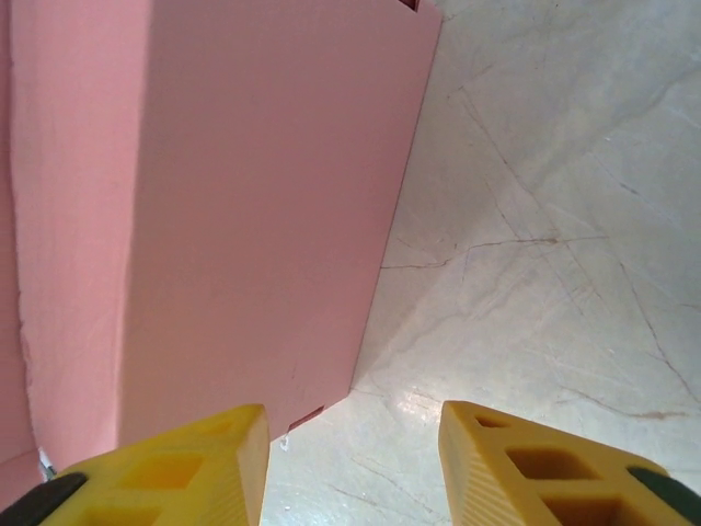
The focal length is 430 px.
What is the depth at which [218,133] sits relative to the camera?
89mm

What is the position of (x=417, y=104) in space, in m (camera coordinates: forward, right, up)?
(0.149, 0.025, 0.055)

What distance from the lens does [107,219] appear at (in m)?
0.084

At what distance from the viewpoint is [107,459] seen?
68 mm

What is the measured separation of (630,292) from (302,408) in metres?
0.111

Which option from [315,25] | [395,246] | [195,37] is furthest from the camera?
[395,246]

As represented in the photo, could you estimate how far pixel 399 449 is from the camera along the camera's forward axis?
0.170 metres

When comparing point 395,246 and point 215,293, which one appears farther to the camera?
point 395,246

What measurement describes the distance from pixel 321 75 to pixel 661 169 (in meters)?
0.090

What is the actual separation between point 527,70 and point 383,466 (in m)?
0.154

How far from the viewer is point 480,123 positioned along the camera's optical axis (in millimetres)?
139

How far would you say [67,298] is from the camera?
0.316 ft

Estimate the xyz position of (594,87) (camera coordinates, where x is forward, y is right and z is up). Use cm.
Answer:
(11.7, 6.8, 4.9)

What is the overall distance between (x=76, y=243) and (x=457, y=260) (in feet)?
0.364

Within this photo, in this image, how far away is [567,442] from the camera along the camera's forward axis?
0.070 metres

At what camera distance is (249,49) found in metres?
0.088

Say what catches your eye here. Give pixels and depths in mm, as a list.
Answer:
- box (219, 197): 95 mm

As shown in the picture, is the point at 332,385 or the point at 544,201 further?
the point at 332,385
